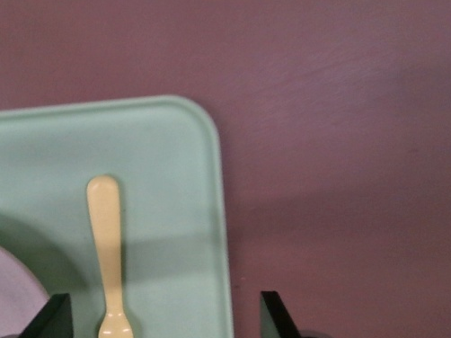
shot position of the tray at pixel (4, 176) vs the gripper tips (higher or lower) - Higher.
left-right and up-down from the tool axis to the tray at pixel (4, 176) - Left by 118 mm, up by 48 mm.
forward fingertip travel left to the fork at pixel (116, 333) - 86 mm.
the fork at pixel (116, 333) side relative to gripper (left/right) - Left.
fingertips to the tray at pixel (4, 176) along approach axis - 85 mm.
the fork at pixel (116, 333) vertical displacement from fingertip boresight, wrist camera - Down by 69 mm.
